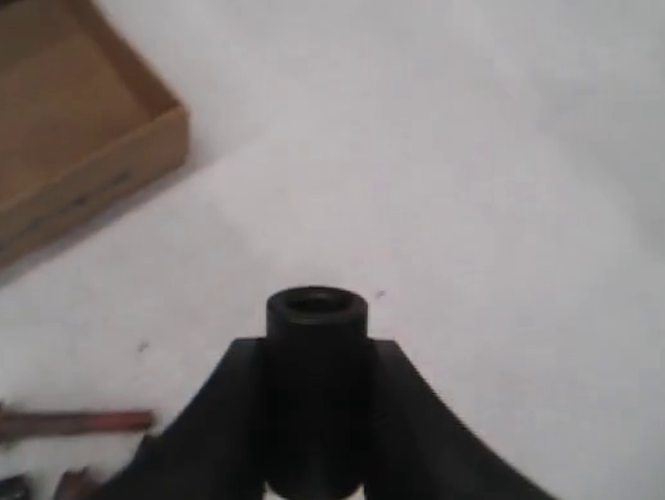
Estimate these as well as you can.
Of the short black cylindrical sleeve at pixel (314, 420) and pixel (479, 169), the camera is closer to the short black cylindrical sleeve at pixel (314, 420).
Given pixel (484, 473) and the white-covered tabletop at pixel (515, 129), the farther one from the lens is the white-covered tabletop at pixel (515, 129).
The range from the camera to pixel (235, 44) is 392 mm.
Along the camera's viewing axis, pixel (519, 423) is 341 mm out.
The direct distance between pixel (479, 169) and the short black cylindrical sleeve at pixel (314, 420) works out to 315 mm.
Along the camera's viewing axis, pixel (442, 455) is 80 mm out.
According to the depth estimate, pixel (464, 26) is 429 mm from the camera.
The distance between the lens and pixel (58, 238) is 329 mm.
